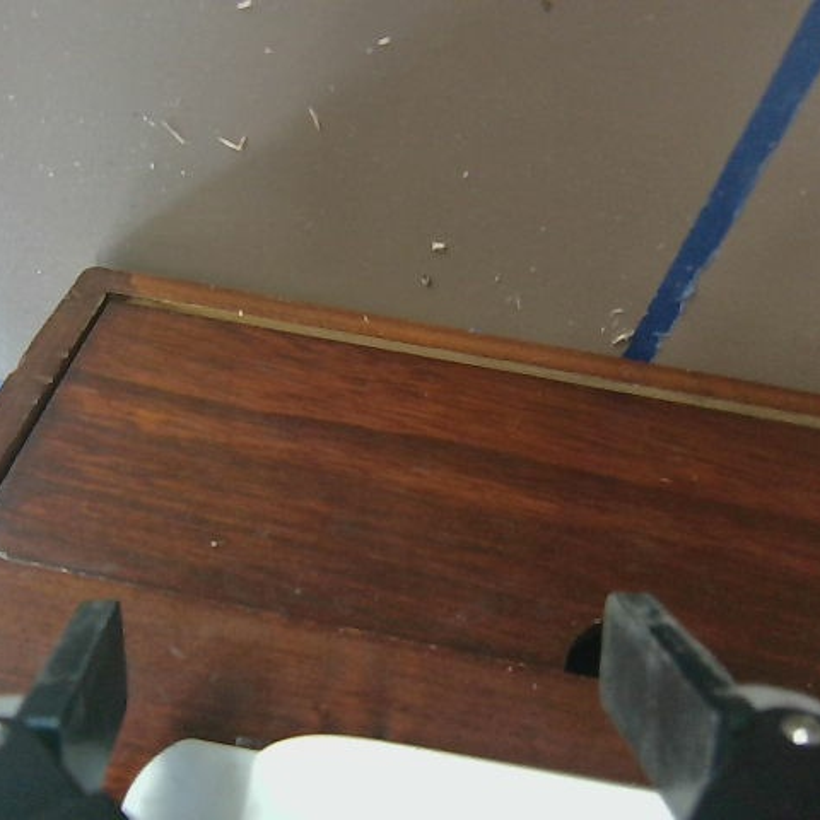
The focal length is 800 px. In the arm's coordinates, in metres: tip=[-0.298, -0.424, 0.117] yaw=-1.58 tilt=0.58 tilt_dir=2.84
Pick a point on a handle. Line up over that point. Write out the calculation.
Handle: at (427, 778)
Where the gripper would land: (418, 262)
Error right in the picture ≈ 0.016 m
Error up in the picture ≈ -0.026 m
Picture right, in the arm's axes = (cos(yaw), sin(yaw)) = (cos(-1.58), sin(-1.58)) = (-0.009, -1.000)
Picture up, in the arm's axes = (-sin(yaw), cos(yaw)) = (1.000, -0.009)
Move = error right × picture right + error up × picture up = 0.016 × (-0.009, -1.000) + (-0.026) × (1.000, -0.009) = (-0.026, -0.016) m
New position = tip + move = (-0.298, -0.424) + (-0.026, -0.016) = (-0.324, -0.440) m
Distance to move = √((-0.026)² + (-0.016)²) = 0.031 m
Lined up to begin with (within 0.02 m)? 0.031 ≥ 0.02, so no
